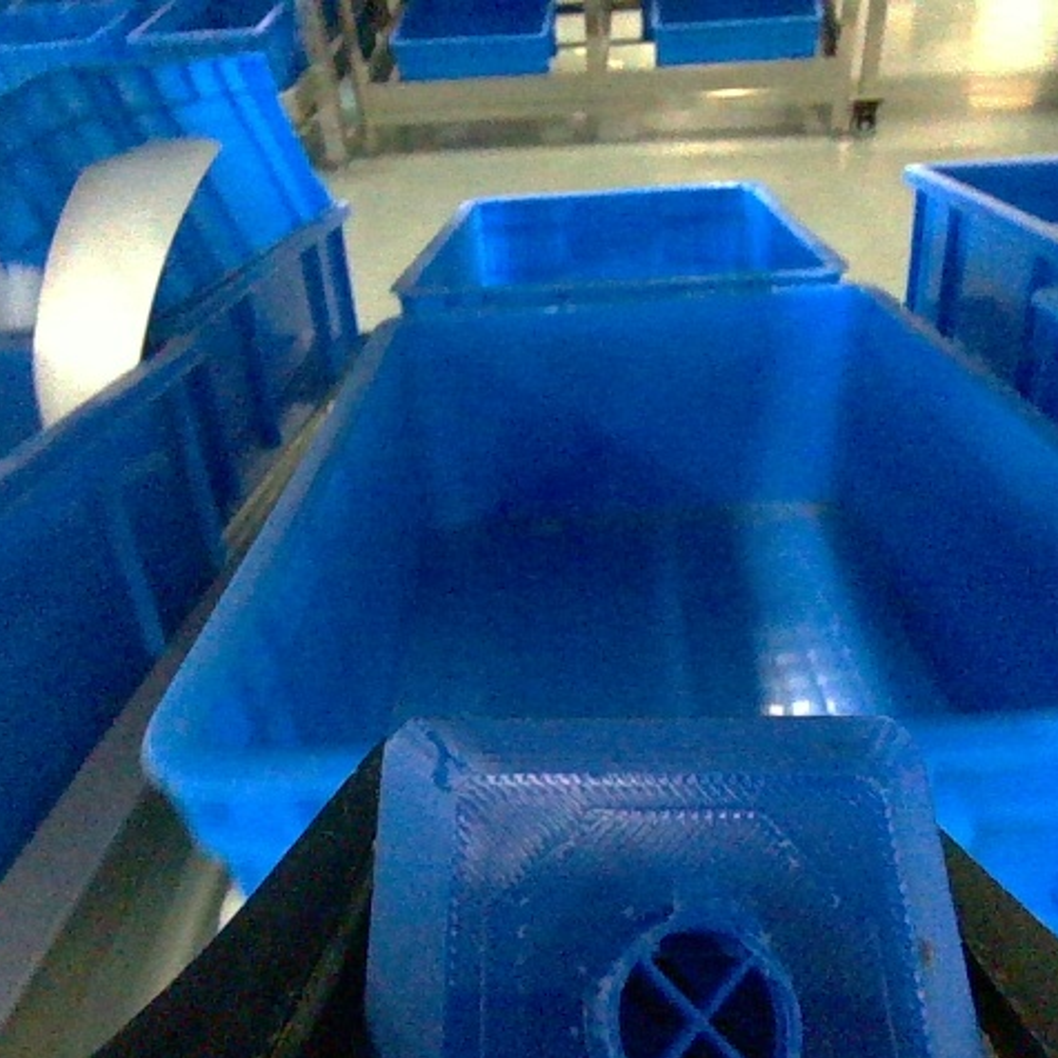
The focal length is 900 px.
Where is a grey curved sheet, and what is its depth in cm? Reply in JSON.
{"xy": [105, 254], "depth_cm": 53.1}
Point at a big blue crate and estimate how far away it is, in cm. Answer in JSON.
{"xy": [496, 734], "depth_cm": 6.9}
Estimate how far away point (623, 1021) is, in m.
0.060
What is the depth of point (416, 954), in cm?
6.5
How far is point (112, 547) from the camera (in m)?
0.496
